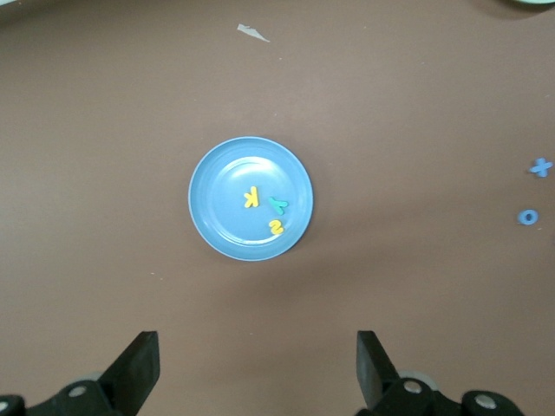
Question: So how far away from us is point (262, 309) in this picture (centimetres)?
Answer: Approx. 57.9 cm

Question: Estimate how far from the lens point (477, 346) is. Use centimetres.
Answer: Approx. 56.3 cm

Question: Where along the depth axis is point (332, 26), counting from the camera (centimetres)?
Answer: Approx. 50.7 cm

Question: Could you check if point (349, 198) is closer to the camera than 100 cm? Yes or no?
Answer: Yes

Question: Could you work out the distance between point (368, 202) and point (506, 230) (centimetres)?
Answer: Approx. 22.4 cm

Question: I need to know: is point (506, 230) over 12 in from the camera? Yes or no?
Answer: Yes

